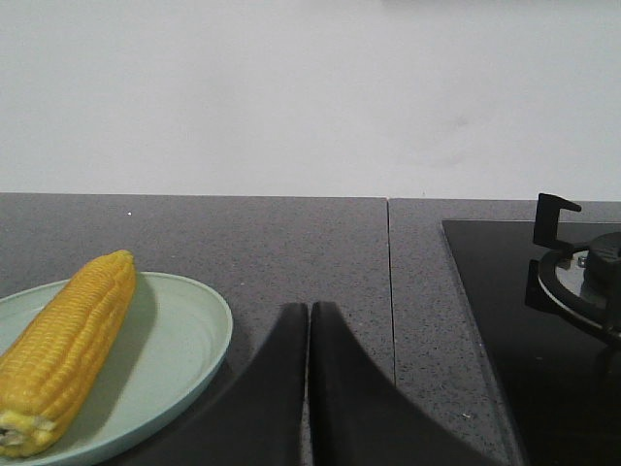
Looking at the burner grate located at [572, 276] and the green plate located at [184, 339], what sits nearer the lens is the green plate.
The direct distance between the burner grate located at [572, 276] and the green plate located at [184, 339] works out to 325 millimetres.
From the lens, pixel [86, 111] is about 671 millimetres away.
